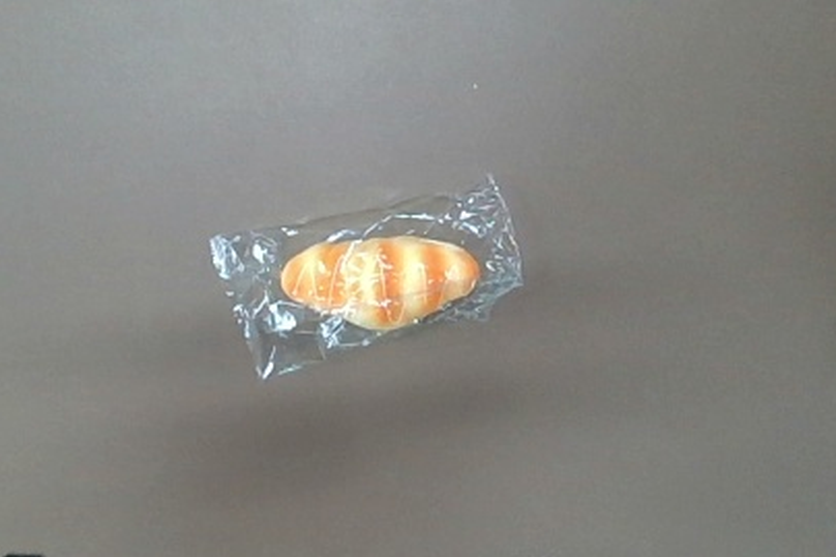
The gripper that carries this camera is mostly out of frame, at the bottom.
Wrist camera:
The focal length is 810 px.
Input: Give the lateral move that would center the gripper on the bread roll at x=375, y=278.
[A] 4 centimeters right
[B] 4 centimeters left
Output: A
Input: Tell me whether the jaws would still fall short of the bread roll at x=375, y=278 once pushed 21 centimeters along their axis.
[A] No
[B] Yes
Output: B
